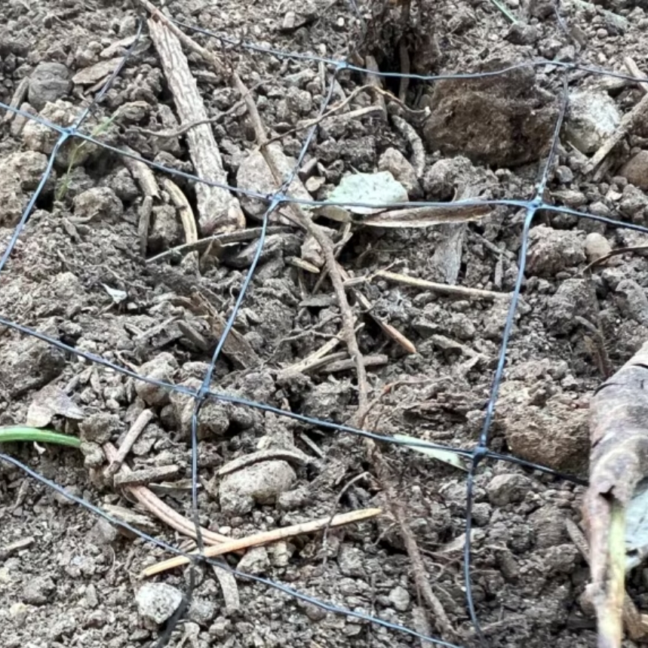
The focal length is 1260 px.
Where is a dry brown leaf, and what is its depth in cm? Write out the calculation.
Pixel: (426, 216)
Endpoints: (354, 221), (491, 210)
Span in the image = √((491 − 354)² + (221 − 210)²) = 137 px
Actual span ≈ 1.5 cm
Depth = focal length × actual span / span in the image = 1260 × 1.5 / 137 = 13.8 cm
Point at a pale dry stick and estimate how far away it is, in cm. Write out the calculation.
Pixel: (328, 260)
Endpoints: (245, 94), (367, 399)
Span in the image = √((367 − 245)² + (399 − 94)²) = 328 px
Actual span ≈ 3.5 cm
Depth = focal length × actual span / span in the image = 1260 × 3.5 / 328 = 13.4 cm
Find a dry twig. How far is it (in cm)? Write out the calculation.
Pixel: (265, 538)
Endpoints: (141, 573), (379, 511)
Span in the image = √((379 − 141)² + (573 − 511)²) = 246 px
Actual span ≈ 2.2 cm
Depth = focal length × actual span / span in the image = 1260 × 2.2 / 246 = 11.3 cm
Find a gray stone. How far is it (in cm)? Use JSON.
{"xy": [12, 185], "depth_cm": 14.1}
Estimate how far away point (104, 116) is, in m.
0.150
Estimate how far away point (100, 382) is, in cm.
12.4
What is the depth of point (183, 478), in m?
0.118
